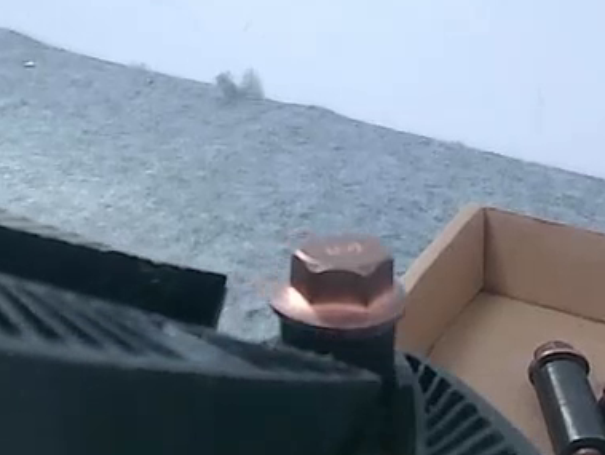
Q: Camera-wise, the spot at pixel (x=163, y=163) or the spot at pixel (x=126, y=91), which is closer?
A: the spot at pixel (x=163, y=163)
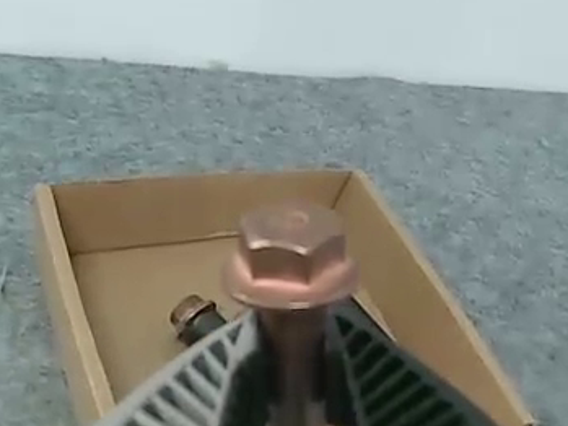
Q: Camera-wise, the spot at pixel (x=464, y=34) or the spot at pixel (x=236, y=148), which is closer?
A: the spot at pixel (x=236, y=148)
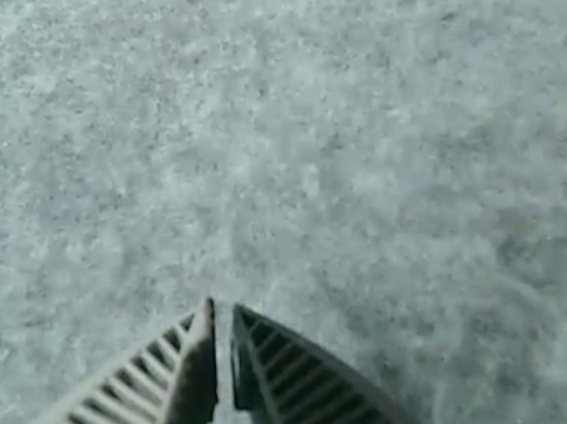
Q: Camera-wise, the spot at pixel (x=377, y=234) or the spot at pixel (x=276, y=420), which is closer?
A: the spot at pixel (x=276, y=420)
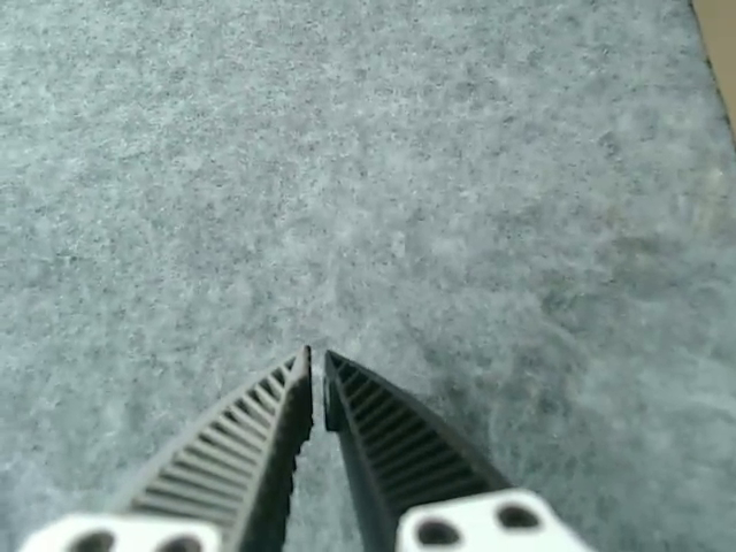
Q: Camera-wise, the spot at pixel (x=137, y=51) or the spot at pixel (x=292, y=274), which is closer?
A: the spot at pixel (x=292, y=274)
